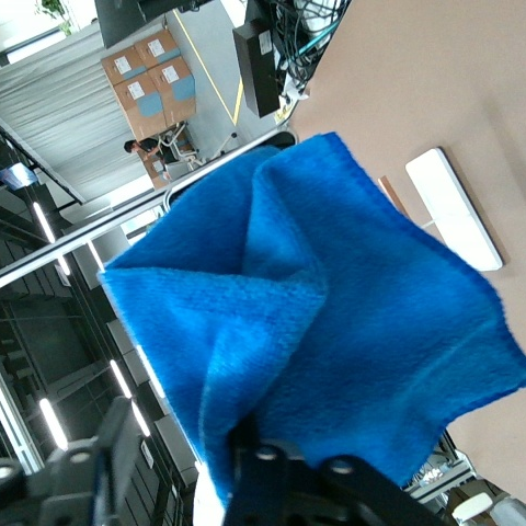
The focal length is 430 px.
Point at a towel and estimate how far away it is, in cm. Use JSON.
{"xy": [284, 300], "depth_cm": 12.6}
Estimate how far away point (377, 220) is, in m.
0.15
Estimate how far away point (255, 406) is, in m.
0.14
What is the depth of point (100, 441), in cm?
12.6
